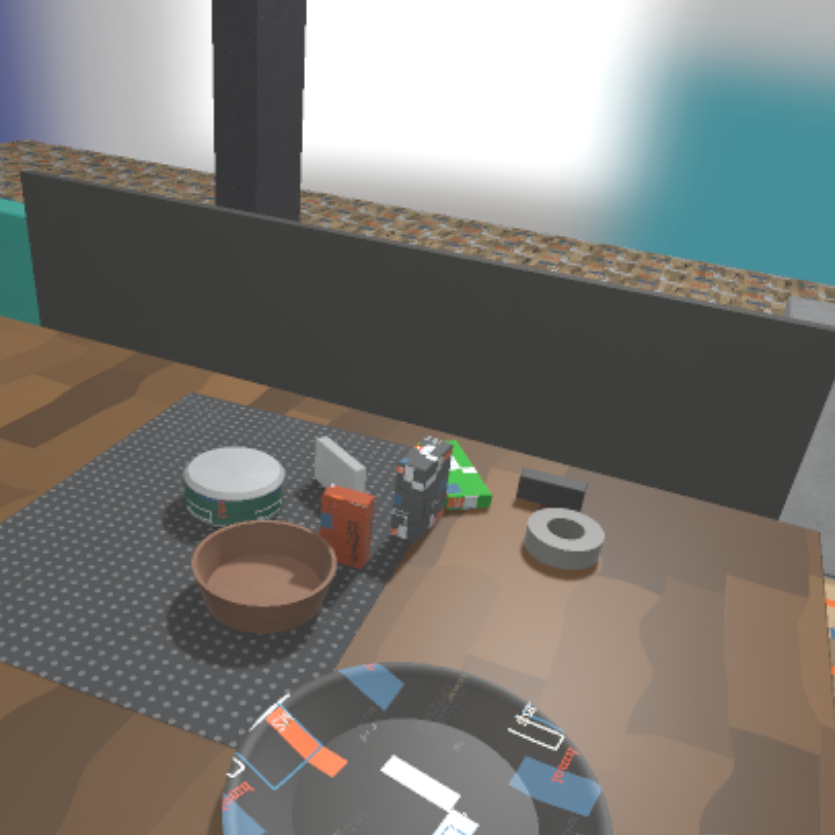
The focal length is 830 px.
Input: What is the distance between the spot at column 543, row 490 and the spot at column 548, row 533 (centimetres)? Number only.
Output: 7.7
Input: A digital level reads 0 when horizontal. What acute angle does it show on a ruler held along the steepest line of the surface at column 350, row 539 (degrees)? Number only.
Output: 90
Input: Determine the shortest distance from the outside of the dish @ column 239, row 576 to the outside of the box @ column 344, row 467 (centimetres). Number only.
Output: 8.2
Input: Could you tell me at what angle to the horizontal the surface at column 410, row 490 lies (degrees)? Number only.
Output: 90
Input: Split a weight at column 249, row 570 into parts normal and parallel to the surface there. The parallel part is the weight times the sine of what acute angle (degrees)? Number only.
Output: 0
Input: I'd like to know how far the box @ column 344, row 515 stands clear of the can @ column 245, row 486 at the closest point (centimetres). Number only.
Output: 5.7
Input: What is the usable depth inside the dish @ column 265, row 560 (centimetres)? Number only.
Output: 2.5
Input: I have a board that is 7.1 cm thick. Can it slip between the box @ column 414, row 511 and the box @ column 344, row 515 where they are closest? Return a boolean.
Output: False
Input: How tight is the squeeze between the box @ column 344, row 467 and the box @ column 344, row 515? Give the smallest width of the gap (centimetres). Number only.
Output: 5.6
